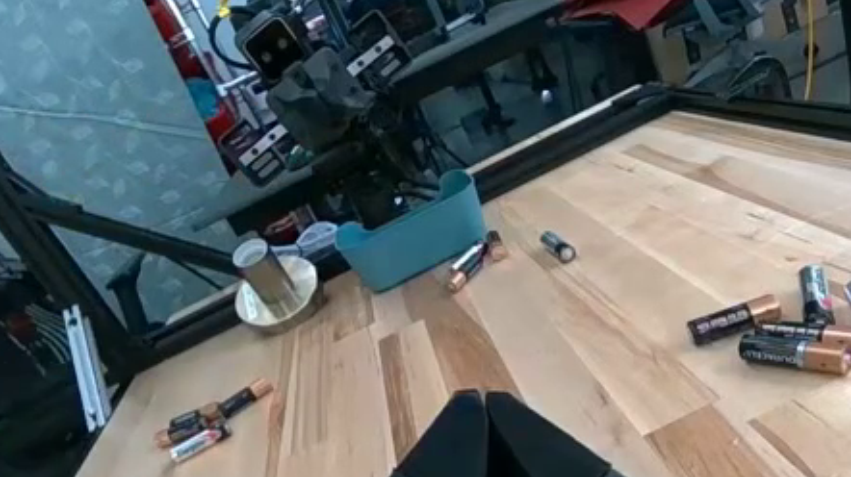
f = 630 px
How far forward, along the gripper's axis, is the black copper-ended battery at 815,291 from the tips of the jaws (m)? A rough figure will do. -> 0.23 metres
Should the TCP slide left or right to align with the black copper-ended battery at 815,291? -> right
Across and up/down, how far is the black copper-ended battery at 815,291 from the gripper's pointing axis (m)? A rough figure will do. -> 0.20 metres to the right; 0.05 metres down
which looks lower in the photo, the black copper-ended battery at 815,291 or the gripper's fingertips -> the gripper's fingertips
